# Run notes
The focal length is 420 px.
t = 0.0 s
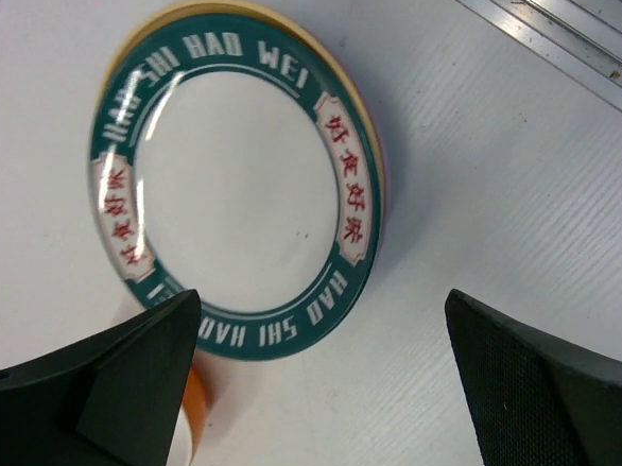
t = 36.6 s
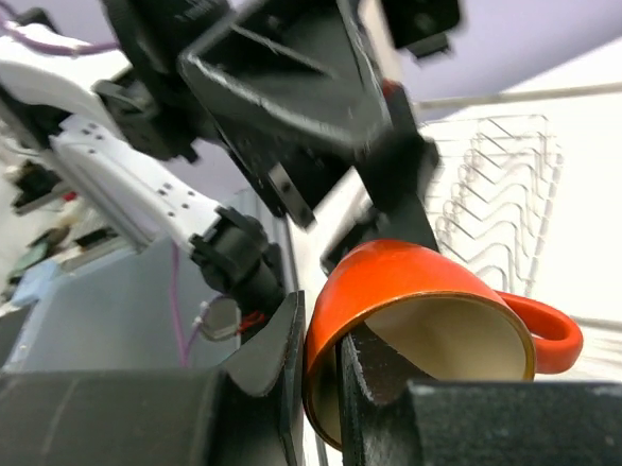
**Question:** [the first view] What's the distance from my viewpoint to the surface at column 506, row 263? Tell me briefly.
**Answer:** Approximately 24cm.

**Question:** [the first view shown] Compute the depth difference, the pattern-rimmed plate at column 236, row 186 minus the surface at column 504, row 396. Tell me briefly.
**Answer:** The pattern-rimmed plate at column 236, row 186 is farther by 17cm.

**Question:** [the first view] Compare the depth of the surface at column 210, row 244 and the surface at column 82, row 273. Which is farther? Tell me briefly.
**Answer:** The surface at column 82, row 273 is further.

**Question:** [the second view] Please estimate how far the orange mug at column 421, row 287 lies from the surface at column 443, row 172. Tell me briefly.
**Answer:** ~55cm

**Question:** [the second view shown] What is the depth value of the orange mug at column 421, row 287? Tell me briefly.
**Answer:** That's 11cm.

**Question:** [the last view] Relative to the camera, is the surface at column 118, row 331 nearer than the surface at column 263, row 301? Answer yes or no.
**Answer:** no

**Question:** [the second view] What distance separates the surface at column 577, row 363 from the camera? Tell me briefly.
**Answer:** I'd estimate 37cm.

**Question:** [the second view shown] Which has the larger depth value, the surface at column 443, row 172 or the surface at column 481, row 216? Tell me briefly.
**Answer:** I'd go with the surface at column 443, row 172.

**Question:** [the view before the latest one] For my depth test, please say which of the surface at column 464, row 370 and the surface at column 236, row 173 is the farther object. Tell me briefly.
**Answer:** The surface at column 236, row 173 lies farther out.

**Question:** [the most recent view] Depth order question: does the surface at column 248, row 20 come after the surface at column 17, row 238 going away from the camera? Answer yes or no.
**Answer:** no

